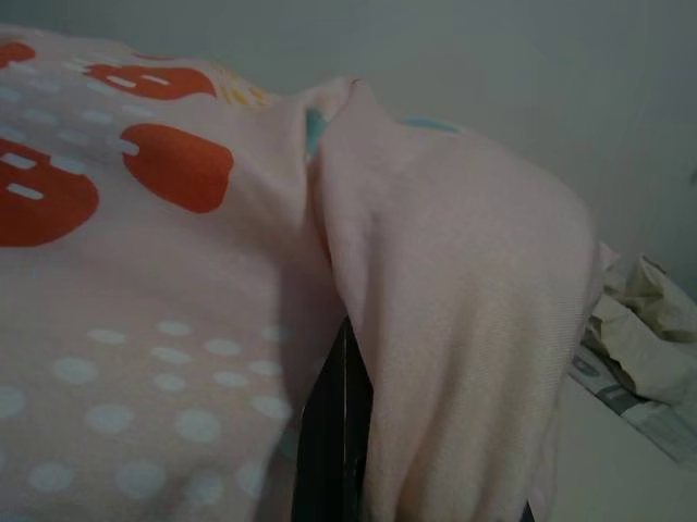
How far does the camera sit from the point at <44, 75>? Approximately 5 in.
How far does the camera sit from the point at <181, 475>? Approximately 3 in.
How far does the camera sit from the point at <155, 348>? Approximately 4 in.
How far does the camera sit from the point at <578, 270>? Approximately 3 in.
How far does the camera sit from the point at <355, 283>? Approximately 3 in.
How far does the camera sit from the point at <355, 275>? Approximately 3 in.
